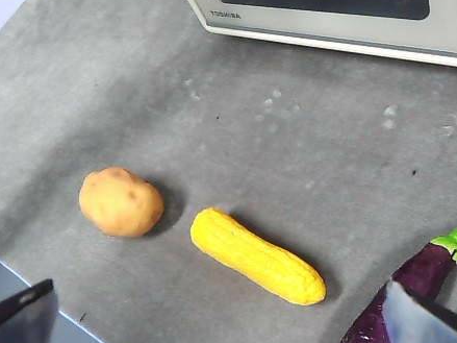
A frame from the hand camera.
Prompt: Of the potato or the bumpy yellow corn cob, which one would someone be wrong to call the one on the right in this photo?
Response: The potato.

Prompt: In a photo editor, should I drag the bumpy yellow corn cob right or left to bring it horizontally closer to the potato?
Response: Left.

